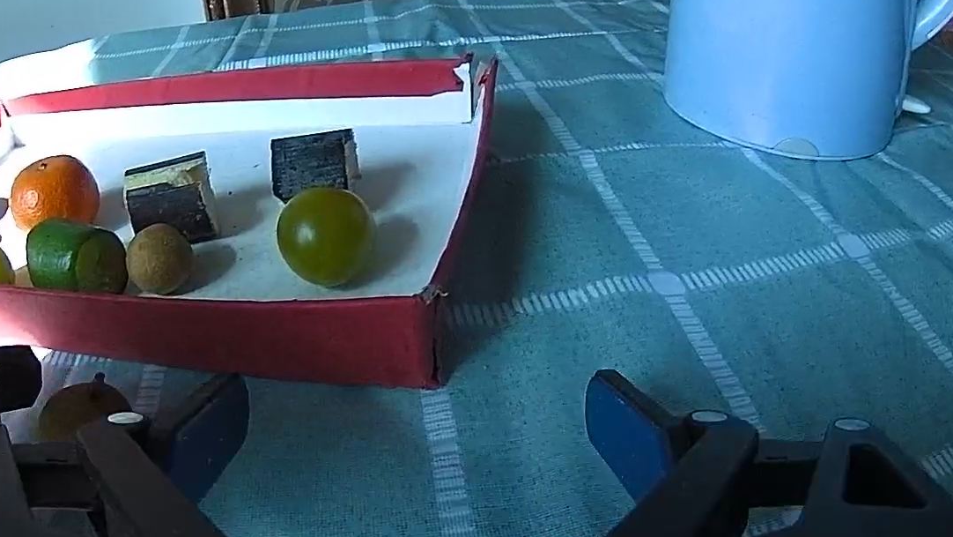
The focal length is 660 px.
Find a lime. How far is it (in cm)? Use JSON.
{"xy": [324, 227], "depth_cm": 21.9}
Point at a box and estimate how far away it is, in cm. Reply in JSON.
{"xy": [417, 115], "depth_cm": 33.8}
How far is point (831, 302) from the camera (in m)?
0.205
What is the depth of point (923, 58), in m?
0.446
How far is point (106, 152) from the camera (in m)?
0.353
